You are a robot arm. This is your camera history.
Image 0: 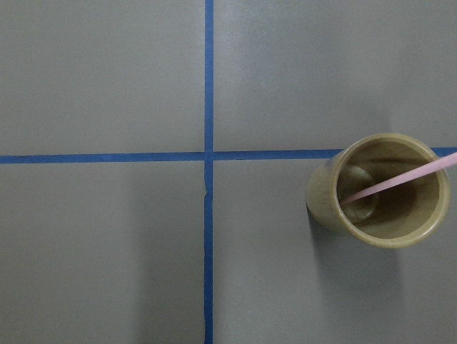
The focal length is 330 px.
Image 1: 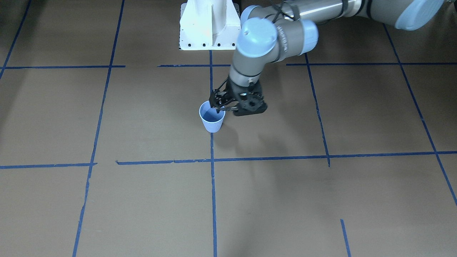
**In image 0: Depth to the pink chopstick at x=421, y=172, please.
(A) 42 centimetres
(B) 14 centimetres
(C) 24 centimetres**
C

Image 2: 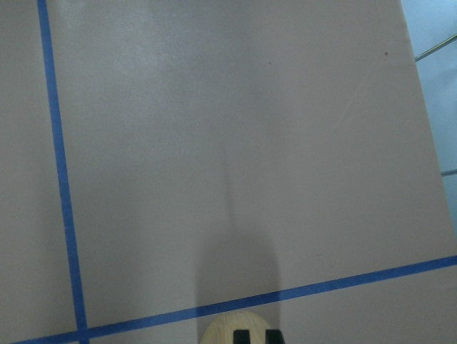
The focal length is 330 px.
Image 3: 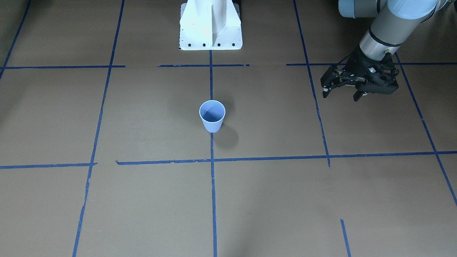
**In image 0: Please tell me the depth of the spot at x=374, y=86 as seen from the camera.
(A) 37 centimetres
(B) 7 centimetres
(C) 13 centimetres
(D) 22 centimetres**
A

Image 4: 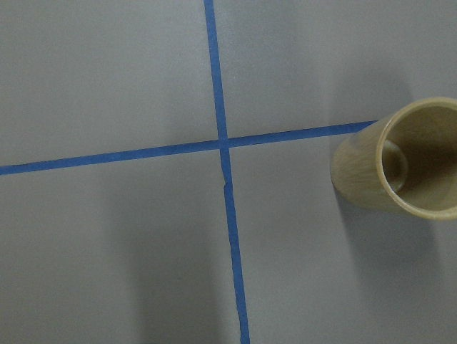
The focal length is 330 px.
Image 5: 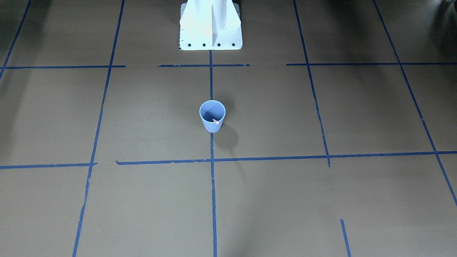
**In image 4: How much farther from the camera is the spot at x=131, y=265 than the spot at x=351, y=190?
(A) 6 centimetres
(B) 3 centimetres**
A

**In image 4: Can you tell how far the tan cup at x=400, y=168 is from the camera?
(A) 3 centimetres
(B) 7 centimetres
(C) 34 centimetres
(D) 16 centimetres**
C

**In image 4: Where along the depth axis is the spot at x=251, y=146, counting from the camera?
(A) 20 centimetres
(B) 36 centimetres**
B

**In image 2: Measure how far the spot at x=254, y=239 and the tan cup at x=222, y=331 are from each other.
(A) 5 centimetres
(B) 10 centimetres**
B

